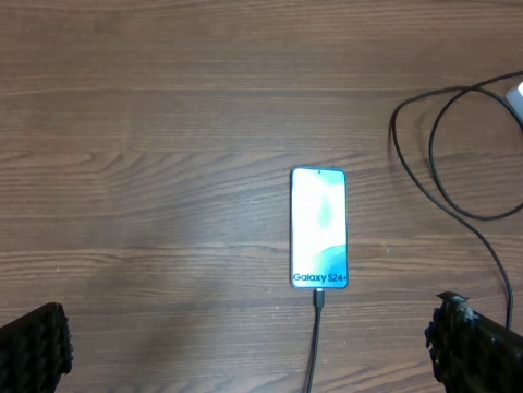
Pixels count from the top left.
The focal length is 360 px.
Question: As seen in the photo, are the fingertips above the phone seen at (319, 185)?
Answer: No

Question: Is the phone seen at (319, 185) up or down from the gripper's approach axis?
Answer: Down

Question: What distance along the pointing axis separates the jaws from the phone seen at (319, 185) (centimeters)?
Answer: 36.2 cm

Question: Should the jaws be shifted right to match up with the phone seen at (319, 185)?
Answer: Yes

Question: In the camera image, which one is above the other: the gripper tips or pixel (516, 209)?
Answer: Pixel (516, 209)

